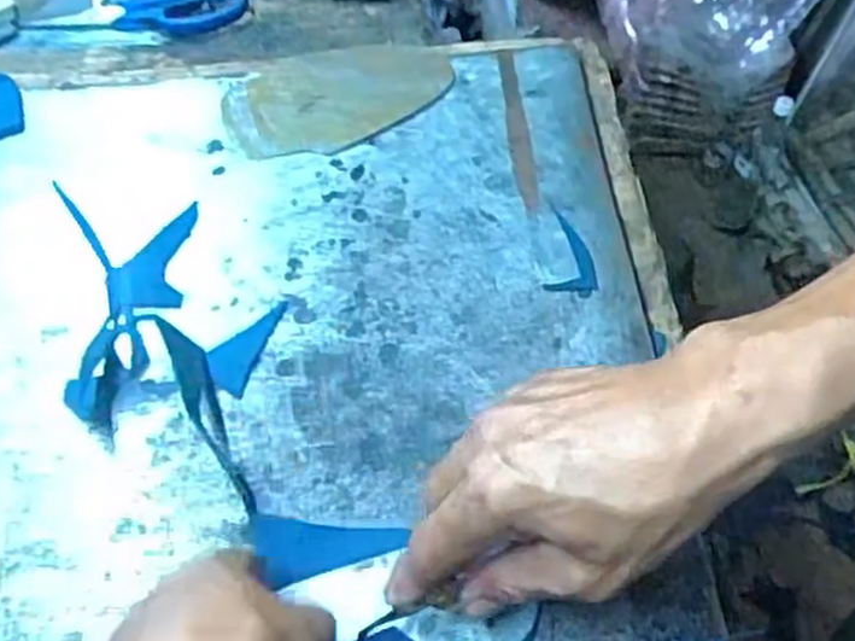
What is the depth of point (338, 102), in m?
0.583
